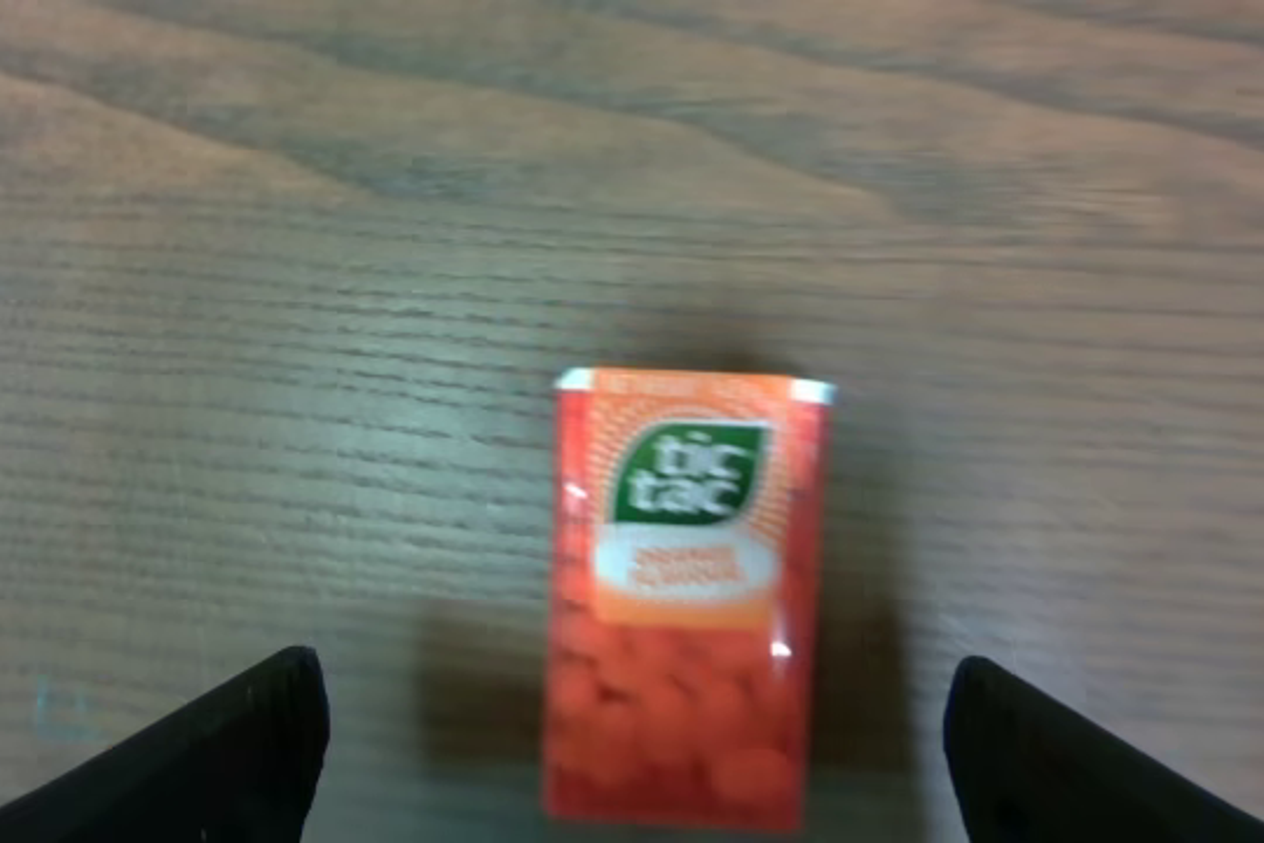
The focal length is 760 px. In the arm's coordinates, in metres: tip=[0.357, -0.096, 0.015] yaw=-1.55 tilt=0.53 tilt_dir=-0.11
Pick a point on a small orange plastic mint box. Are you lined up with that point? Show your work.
Small orange plastic mint box: at (691, 446)
Going straight down, the gripper lands at: (621, 688)
Gap right in the image ≈ 0.009 m
Gap up in the image ≈ 0.034 m
Image right, in the arm's axes = (cos(yaw), sin(yaw)) = (cos(-1.55), sin(-1.55)) = (0.021, -1.000)
Image up, in the arm's axes = (-sin(yaw), cos(yaw)) = (1.000, 0.021)
Move = gap right × image right + gap up × image up = 0.009 × (0.021, -1.000) + 0.034 × (1.000, 0.021) = (0.034, -0.008) m
Target = tip + move = (0.357, -0.096) + (0.034, -0.008) = (0.391, -0.104) m
Length of the move = √(0.034² + (-0.008)²) = 0.035 m
Lined up (within 0.02 m)? 0.035 ≥ 0.02, so no
